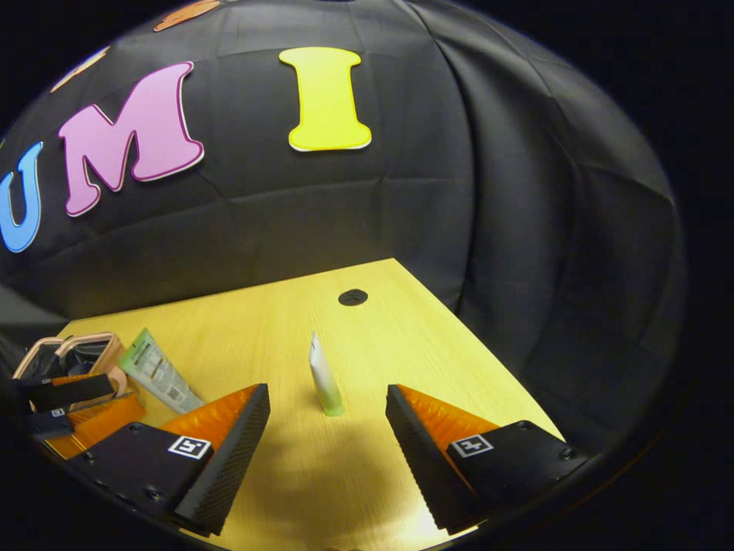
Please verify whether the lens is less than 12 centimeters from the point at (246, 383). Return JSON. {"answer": false}
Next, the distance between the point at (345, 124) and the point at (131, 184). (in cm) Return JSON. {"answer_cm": 44.8}
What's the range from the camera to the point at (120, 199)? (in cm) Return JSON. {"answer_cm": 27.7}
